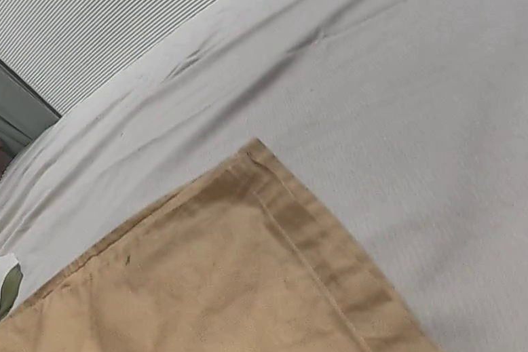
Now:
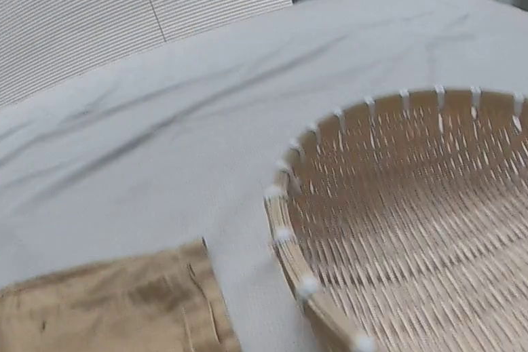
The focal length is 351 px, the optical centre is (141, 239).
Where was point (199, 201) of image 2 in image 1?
[411, 126]
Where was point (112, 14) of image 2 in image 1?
out of view
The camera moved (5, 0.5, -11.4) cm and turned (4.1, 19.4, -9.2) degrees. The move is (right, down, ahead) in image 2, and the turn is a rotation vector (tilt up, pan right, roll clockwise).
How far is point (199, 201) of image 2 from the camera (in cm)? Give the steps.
Match in image 1: (411, 126)
Lens distortion: too large to triangulate
Estimated depth ≈ 34.6 cm
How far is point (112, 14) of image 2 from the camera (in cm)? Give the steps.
Match in image 1: out of view, so can't triangulate
Estimated depth ≈ 105.5 cm
